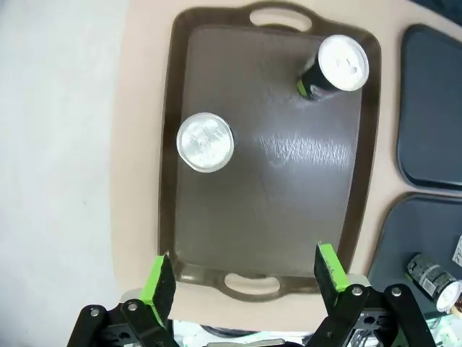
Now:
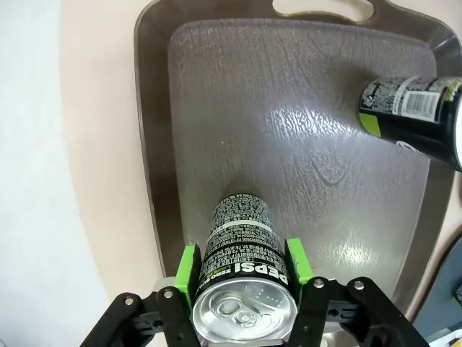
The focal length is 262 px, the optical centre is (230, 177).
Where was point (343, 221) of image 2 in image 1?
[287, 158]
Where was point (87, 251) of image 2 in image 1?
[106, 164]
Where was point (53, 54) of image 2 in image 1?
[118, 30]
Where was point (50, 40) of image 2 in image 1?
[117, 22]
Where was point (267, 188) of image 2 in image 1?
[235, 125]
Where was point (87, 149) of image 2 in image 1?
[128, 90]
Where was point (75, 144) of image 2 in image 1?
[120, 86]
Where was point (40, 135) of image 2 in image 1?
[96, 78]
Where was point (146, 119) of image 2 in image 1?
[170, 71]
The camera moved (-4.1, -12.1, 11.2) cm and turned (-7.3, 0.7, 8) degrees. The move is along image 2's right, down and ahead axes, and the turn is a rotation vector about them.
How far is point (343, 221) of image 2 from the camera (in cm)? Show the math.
In image 1: (287, 158)
Lens distortion: too large to triangulate
Depth by eye ~ 23.1 cm
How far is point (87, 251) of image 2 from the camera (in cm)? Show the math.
In image 1: (106, 164)
Lens distortion: too large to triangulate
Depth by eye ~ 25.3 cm
